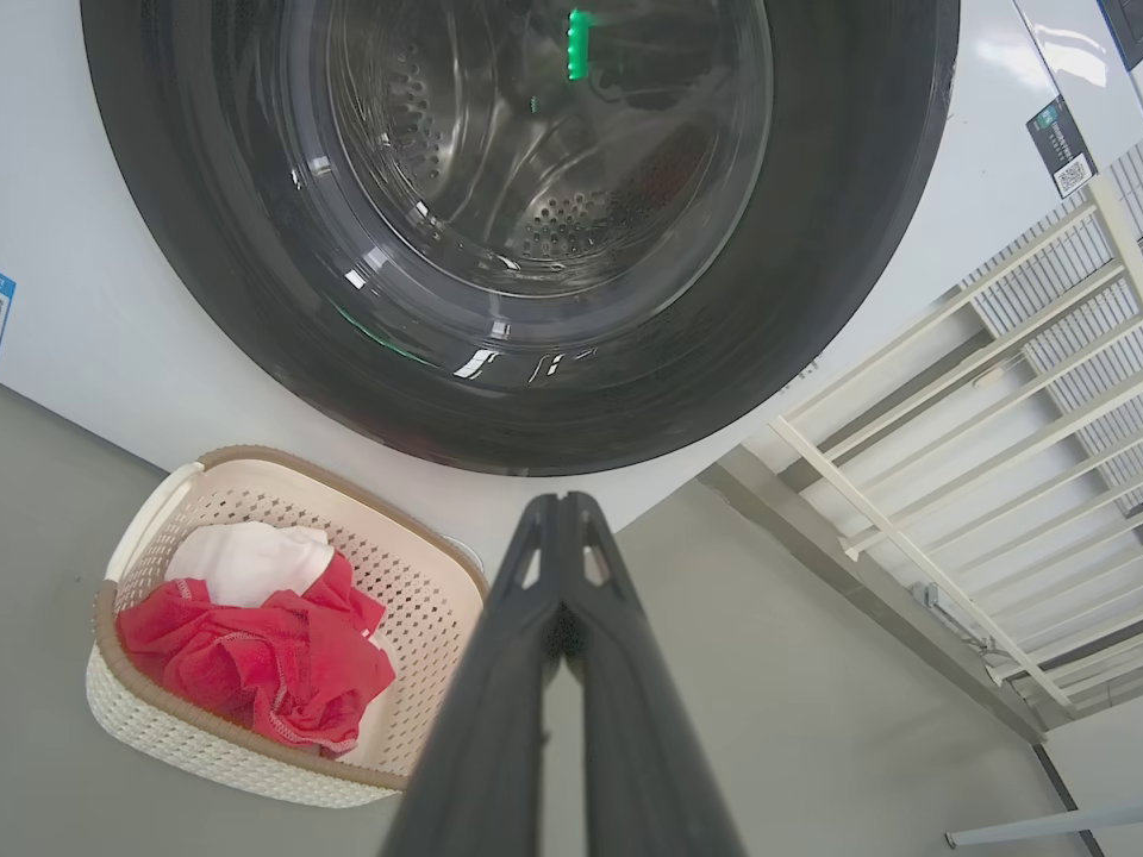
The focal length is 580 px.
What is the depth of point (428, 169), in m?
0.429
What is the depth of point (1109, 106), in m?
0.351
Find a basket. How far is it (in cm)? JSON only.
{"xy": [250, 483], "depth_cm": 49.1}
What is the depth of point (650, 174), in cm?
40.3
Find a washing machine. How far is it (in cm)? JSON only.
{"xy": [450, 245], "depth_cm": 45.3}
